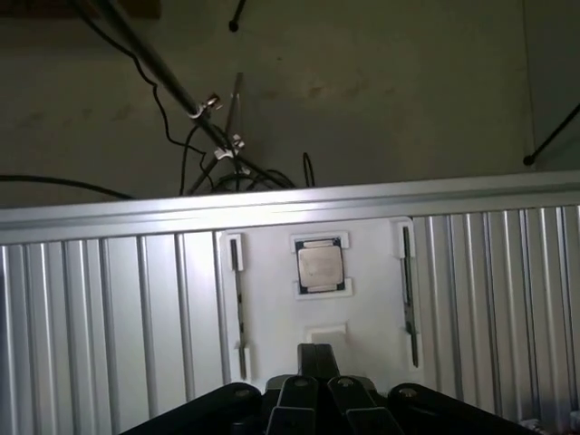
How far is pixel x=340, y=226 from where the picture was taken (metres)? It's roughly 0.364 m from the lens.
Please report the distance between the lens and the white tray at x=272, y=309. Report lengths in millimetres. I'd say 361 mm.
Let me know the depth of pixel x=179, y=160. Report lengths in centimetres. 122.0 cm, roughly.
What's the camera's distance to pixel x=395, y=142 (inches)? Its depth is about 48.7 in.
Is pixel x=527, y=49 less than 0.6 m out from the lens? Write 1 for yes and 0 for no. 0
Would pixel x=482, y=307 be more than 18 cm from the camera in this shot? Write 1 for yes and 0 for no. 1
